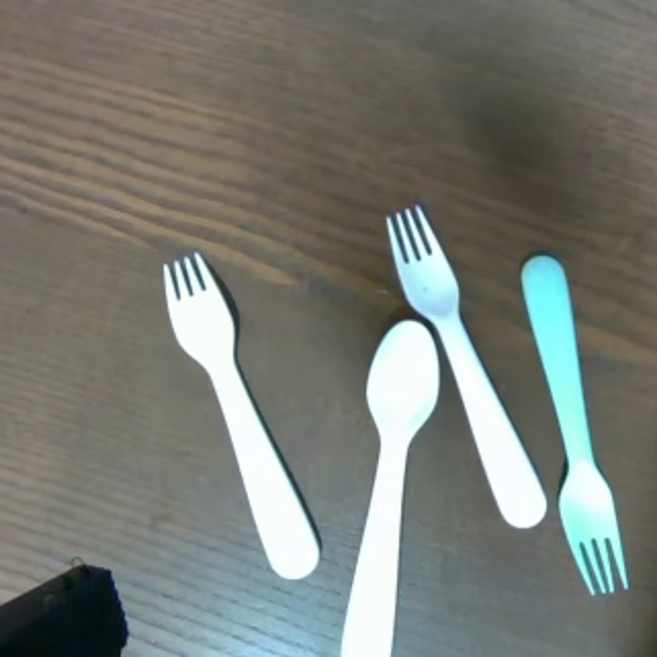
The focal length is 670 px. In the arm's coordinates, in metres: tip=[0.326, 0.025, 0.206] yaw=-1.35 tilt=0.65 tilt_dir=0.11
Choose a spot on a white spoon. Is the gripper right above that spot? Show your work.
White spoon: at (404, 369)
Spot straight below the gripper: (382, 530)
Error right in the image ≈ 0.009 m
Error up in the image ≈ 0.073 m
Image right, in the arm's axes = (cos(yaw), sin(yaw)) = (cos(-1.35), sin(-1.35)) = (0.219, -0.976)
Image up, in the arm's axes = (-sin(yaw), cos(yaw)) = (0.976, 0.219)
Move = error right × image right + error up × image up = 0.009 × (0.219, -0.976) + 0.073 × (0.976, 0.219) = (0.073, 0.007) m
Target = tip + move = (0.326, 0.025) + (0.073, 0.007) = (0.399, 0.032) m
Distance to move = √(0.073² + 0.007²) = 0.073 m
Lined up (within 0.02 m)? 0.073 ≥ 0.02, so no
